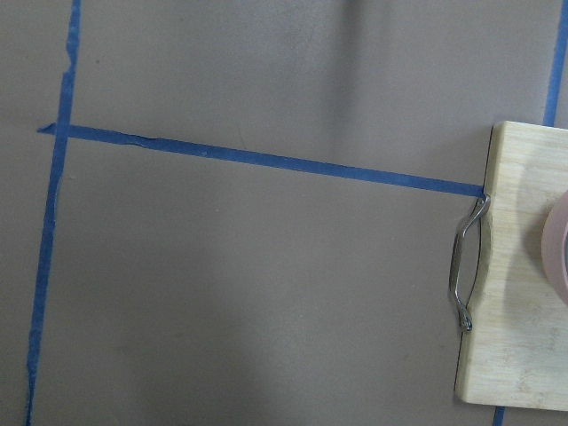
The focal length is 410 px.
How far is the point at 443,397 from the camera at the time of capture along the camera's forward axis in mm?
359

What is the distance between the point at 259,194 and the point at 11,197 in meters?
0.198

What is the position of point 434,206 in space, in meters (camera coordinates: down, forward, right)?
(-0.005, 0.350, 0.127)

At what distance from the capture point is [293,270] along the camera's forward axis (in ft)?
1.132

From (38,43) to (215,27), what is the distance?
0.457ft

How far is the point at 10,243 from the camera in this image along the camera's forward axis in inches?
12.92

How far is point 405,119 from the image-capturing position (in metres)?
0.345

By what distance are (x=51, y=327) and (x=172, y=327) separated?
9.8 cm

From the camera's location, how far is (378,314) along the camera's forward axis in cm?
35.2

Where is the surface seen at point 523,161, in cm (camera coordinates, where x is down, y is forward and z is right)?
(-4.2, 33.8, 19.7)

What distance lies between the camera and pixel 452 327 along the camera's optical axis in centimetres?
35.6

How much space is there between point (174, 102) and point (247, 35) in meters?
0.080

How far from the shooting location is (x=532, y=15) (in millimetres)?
349

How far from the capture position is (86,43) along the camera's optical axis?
1.066ft

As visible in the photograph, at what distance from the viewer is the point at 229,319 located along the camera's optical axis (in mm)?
343

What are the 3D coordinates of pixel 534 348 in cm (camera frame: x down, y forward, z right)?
(11.6, 34.7, 21.2)

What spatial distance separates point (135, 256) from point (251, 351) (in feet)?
0.411

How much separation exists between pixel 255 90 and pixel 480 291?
252mm
